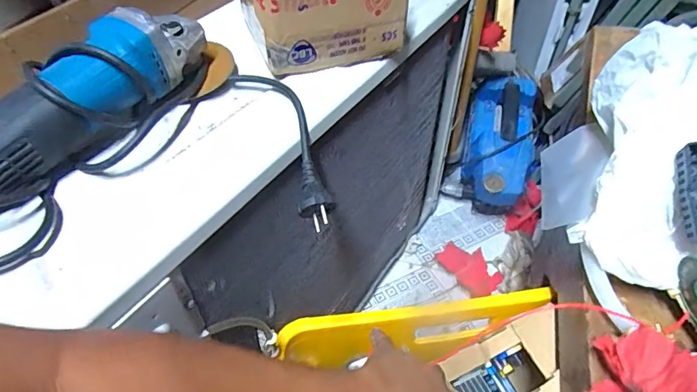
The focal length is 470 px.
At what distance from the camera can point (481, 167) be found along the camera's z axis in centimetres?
99.2

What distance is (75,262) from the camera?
44.7 centimetres

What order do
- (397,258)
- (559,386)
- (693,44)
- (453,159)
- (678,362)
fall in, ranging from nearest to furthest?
(678,362) → (693,44) → (559,386) → (397,258) → (453,159)

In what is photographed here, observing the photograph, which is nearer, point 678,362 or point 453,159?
point 678,362

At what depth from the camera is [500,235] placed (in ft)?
3.477

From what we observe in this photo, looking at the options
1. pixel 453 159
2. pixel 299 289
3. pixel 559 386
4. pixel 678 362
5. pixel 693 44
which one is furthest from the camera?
pixel 453 159

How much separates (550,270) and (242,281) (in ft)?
1.483

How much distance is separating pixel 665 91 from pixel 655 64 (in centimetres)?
3.0

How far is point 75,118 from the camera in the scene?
38.3cm

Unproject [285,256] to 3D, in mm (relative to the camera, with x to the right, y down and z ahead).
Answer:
(-73, 71, 549)

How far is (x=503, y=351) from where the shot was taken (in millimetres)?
598

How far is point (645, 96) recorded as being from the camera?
1.648 feet

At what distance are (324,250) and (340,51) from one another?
0.269 m

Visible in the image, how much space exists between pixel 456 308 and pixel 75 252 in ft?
1.540

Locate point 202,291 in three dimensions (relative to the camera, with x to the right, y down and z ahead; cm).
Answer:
(-13.3, 8.7, 43.0)

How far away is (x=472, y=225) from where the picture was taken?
1.077 m

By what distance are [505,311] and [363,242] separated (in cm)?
23.9

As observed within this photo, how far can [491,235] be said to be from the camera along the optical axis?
106.0cm

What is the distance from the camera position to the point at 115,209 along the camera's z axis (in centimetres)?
44.9

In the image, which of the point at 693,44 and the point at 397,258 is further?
the point at 397,258

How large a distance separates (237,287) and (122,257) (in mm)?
115

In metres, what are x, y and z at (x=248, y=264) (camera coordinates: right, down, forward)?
(-0.103, 0.071, 0.485)

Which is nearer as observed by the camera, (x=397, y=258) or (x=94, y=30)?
(x=94, y=30)
